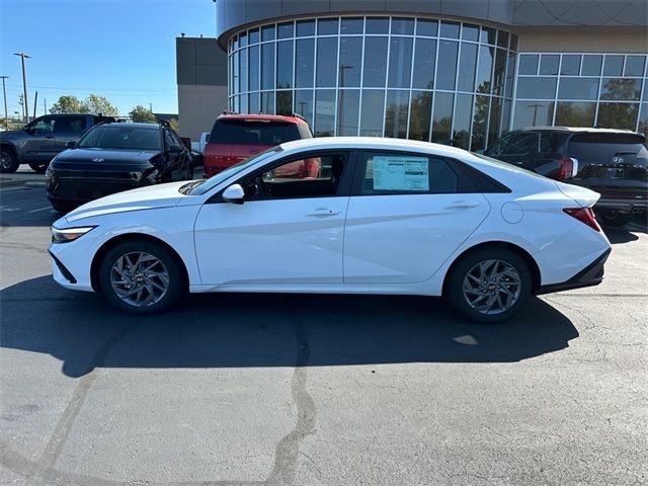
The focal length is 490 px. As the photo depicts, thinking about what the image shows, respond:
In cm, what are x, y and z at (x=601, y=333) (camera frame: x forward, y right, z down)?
(441, 248, 81)

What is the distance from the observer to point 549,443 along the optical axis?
9.26 ft

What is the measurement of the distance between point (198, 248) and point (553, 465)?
3073 millimetres

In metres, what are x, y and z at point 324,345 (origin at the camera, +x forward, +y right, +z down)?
(4.01, 0.00, 0.83)

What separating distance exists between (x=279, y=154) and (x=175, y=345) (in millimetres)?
1875

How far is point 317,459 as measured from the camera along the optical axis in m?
2.64

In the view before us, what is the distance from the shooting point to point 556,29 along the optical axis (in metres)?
17.3

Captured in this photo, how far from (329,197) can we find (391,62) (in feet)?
46.1

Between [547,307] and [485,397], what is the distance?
2.14 metres

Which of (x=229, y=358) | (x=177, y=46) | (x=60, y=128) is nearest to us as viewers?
(x=229, y=358)

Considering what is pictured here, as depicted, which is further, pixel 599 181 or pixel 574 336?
pixel 599 181

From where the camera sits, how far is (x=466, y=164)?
14.6ft

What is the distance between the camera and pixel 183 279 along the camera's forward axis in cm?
446

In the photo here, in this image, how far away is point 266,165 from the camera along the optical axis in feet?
14.4

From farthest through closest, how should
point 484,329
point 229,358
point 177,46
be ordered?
point 177,46, point 484,329, point 229,358

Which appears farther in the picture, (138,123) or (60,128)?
(60,128)

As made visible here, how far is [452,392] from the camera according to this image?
132 inches

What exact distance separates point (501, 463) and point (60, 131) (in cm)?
1712

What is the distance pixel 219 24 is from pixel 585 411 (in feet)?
67.9

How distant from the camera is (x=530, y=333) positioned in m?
4.38

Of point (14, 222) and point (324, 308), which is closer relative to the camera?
point (324, 308)

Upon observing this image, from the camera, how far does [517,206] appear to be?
434cm

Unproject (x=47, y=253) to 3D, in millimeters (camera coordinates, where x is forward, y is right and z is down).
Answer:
(6500, -3639, 140)
